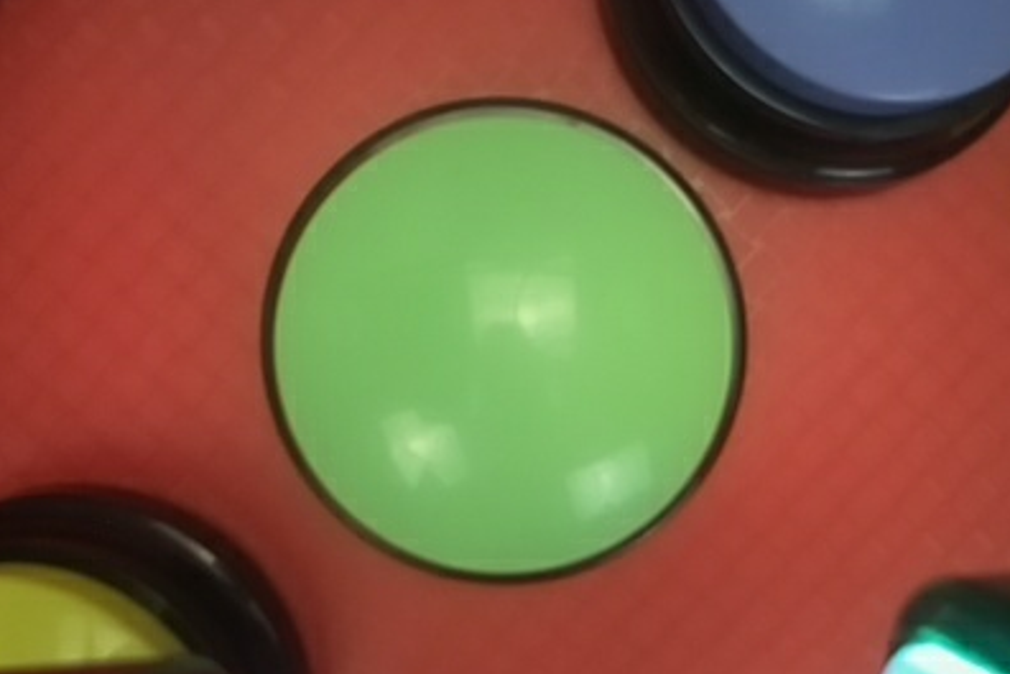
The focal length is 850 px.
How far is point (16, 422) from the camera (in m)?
0.154
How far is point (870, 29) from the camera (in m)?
0.129
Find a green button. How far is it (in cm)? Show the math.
Position in the image: (506, 343)
Edge pixels: (505, 103), (505, 575)
Span in pixels = 575 - 103 = 472 px
Real span: about 7.3 cm
Depth = focal length * real span / span in pixels = 850 * 7.3 / 472 = 13.1 cm
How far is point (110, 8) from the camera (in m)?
0.149
